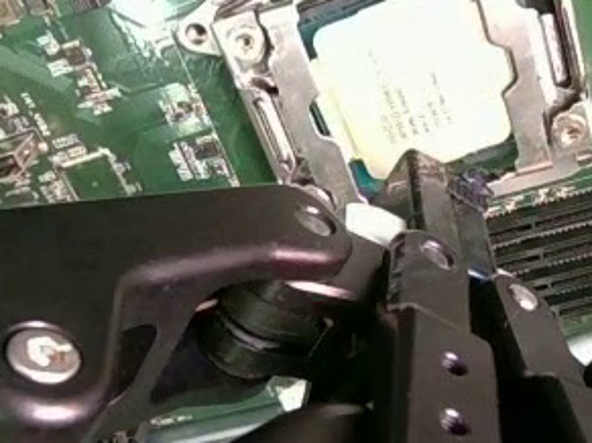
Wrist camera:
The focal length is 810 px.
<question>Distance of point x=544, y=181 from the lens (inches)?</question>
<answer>Approximately 8.3 inches</answer>
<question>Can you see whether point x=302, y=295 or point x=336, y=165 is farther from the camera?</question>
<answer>Point x=336, y=165</answer>
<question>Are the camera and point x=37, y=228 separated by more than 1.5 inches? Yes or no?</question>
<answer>Yes</answer>
